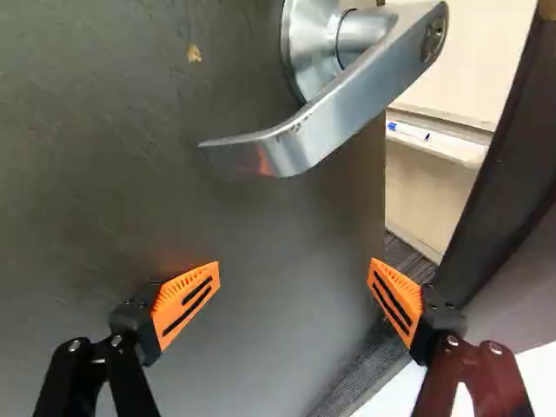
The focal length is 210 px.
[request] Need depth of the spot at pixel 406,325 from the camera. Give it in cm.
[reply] 12.6 cm.
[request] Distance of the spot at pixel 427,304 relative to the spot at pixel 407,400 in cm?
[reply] 85.4 cm.
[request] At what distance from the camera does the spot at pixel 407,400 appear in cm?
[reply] 67.7 cm.
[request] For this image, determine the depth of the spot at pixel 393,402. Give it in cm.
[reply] 68.6 cm.
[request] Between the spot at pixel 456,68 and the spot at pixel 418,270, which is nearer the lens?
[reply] The spot at pixel 456,68.
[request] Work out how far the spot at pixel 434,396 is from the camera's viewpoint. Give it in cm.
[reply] 7.9 cm.
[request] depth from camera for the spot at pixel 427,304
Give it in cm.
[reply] 12.3 cm.
